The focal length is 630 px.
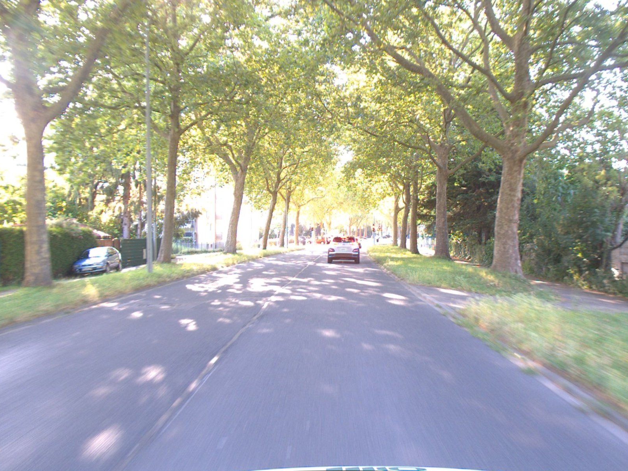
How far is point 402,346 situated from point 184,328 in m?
4.08

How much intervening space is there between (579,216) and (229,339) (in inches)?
913

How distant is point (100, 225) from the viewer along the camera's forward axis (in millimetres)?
49044

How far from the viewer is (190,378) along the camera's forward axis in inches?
280

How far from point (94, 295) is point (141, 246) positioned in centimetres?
3109

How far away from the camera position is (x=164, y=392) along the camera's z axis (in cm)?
651

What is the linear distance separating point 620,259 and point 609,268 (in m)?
1.23

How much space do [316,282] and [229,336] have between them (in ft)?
40.8

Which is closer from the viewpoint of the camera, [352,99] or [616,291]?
[616,291]

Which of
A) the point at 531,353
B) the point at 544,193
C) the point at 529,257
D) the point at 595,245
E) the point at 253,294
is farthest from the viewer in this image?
the point at 529,257

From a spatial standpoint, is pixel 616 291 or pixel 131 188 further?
pixel 131 188

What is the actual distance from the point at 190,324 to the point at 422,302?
6.30 meters

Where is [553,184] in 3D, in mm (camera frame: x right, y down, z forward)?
(12820, -2616, 33353)

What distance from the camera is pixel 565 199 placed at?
3324 centimetres

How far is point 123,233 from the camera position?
166 feet

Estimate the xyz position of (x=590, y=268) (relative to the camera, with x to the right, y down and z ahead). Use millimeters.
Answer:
(11983, 1369, 26977)

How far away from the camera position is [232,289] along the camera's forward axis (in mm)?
19340

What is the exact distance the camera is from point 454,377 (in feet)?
23.5

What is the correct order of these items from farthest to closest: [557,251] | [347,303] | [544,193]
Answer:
[544,193]
[557,251]
[347,303]

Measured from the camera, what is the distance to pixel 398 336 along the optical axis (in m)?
10.1

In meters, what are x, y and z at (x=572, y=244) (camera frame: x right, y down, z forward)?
(11.24, 0.37, 27.09)

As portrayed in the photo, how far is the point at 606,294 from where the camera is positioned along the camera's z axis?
2529cm

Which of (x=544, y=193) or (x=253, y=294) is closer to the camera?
(x=253, y=294)
